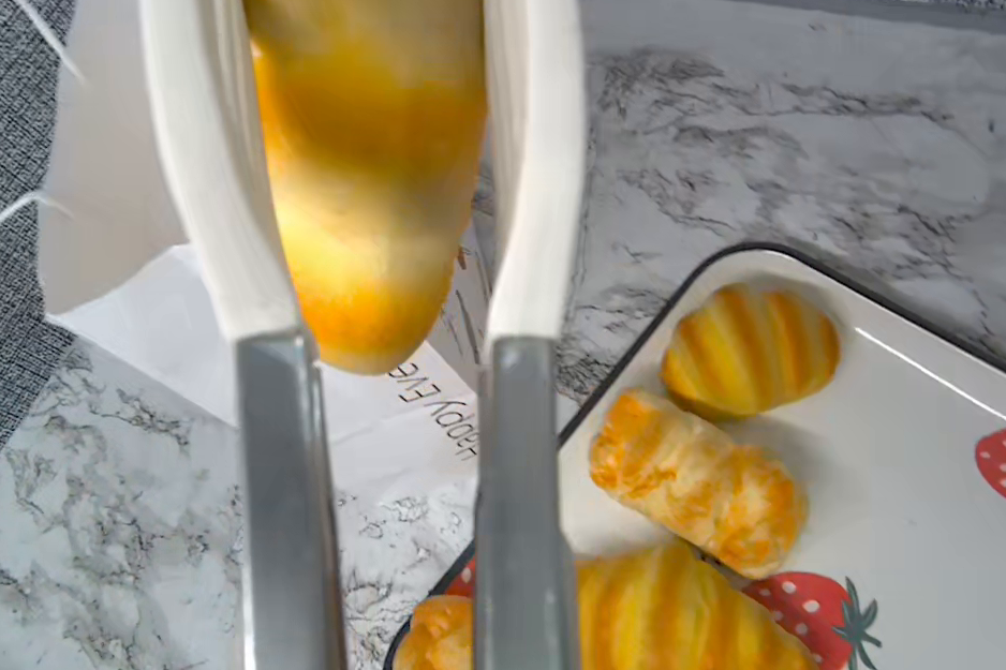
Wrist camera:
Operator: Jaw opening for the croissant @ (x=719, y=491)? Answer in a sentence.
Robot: The estimated width of the croissant @ (x=719, y=491) is 5.5 cm.
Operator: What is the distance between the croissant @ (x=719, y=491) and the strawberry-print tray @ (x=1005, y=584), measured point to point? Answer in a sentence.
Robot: The segment joining the croissant @ (x=719, y=491) and the strawberry-print tray @ (x=1005, y=584) has a length of 13.6 cm.
